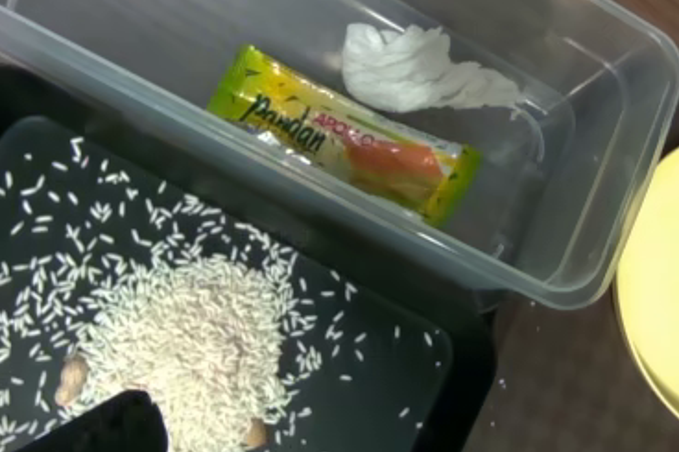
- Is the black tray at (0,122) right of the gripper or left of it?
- Left
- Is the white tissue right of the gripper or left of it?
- Left
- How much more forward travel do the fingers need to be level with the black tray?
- 7.8in
